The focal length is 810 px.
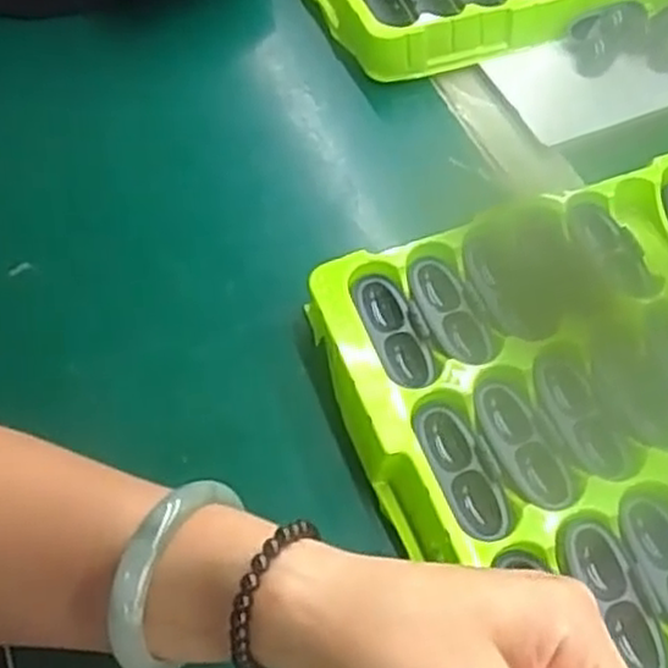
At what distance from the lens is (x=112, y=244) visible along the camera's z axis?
457 mm

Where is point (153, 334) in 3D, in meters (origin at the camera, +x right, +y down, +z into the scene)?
(-0.087, -0.001, 0.422)

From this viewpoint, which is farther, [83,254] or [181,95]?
[181,95]

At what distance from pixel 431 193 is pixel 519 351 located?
0.407 feet

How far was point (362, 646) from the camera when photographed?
0.767 ft

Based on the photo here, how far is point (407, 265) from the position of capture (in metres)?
0.40

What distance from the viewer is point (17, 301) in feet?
1.43

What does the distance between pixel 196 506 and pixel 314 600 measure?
0.203 ft

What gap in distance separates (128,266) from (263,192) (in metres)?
0.08

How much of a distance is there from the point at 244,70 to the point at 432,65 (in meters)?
0.12

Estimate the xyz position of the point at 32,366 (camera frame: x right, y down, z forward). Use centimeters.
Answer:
(-14.0, 1.5, 41.5)

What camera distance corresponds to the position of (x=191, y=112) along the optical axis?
51.1 centimetres

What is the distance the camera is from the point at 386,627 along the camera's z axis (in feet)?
0.76

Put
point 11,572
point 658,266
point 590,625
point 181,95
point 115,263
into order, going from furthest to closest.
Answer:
point 181,95, point 115,263, point 658,266, point 11,572, point 590,625

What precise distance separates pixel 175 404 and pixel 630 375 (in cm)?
21.5

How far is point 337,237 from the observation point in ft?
1.47

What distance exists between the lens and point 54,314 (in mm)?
432

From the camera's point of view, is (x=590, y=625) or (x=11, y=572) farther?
(x=11, y=572)

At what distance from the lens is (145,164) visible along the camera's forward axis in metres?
0.49

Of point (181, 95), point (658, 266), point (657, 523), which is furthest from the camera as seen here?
point (181, 95)

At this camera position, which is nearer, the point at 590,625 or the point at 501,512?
the point at 590,625

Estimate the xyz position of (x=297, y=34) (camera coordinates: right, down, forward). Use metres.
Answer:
(-0.023, -0.199, 0.541)

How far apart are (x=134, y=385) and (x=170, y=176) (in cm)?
13.4
